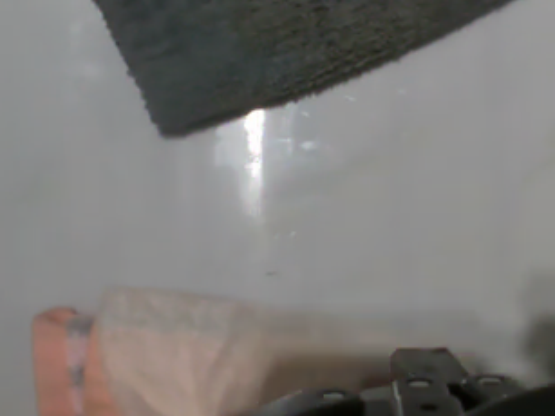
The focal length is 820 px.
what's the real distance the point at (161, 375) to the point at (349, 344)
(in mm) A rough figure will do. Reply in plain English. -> I'd say 93 mm.
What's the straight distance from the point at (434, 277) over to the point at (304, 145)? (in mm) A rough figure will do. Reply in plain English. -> Somewhere around 87 mm.
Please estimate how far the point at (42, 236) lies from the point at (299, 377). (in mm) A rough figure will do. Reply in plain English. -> Somewhere around 136 mm.
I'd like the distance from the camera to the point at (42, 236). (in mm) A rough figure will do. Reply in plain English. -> I'd say 379 mm.
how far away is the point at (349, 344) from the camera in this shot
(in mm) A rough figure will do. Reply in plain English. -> It's roughly 383 mm from the lens.
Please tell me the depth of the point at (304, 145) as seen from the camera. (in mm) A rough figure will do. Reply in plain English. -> 382 mm or so.
